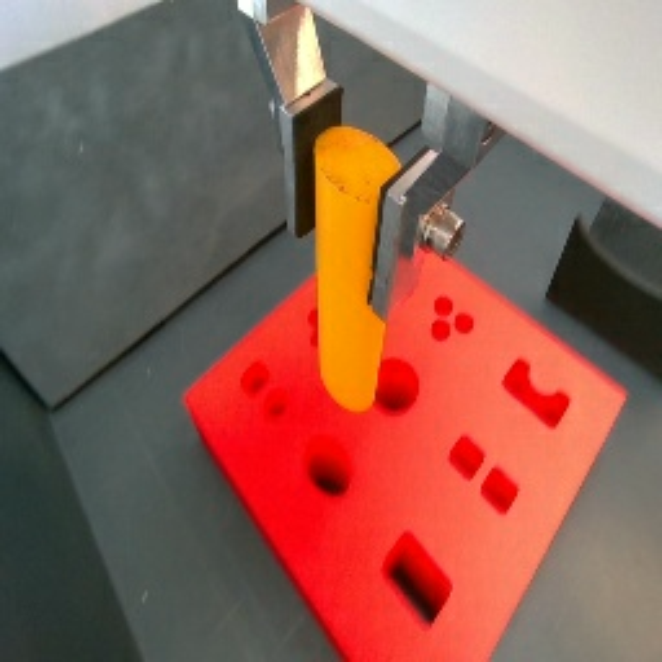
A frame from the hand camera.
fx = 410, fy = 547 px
1. distance from camera to the surface at (539,78)?
2.4 in.
2. Given the surface at (614,523) and the surface at (226,197), return the one closer to the camera.
The surface at (614,523).
3. distance from camera to the surface at (384,531)?
9.8 in.
